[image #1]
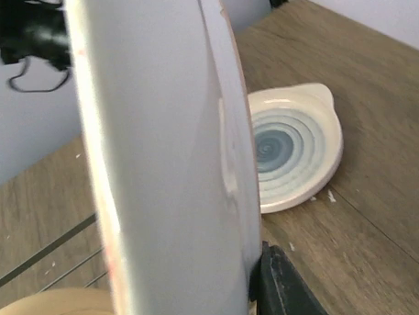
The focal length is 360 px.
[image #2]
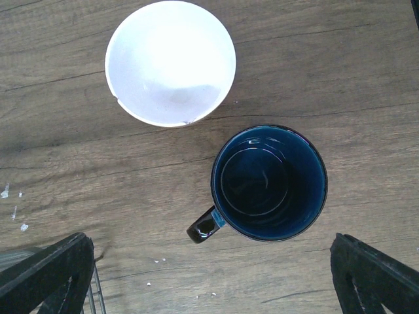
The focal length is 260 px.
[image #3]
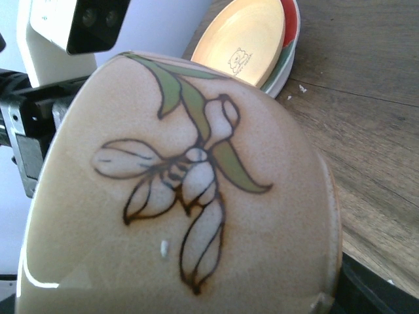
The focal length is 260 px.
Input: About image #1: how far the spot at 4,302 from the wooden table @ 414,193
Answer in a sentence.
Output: A straight line from the spot at 4,302 to the wooden table @ 414,193 would be 0.506 meters long.
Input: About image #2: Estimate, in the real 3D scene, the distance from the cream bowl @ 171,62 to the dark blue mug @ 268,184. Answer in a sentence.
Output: The cream bowl @ 171,62 and the dark blue mug @ 268,184 are 0.170 meters apart.
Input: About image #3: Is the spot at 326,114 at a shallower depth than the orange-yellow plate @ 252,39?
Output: yep
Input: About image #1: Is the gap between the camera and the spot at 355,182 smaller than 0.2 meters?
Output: nope
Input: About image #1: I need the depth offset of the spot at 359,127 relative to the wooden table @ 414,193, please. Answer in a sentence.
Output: The difference in camera distance, the spot at 359,127 minus the wooden table @ 414,193, is 0.074 meters.
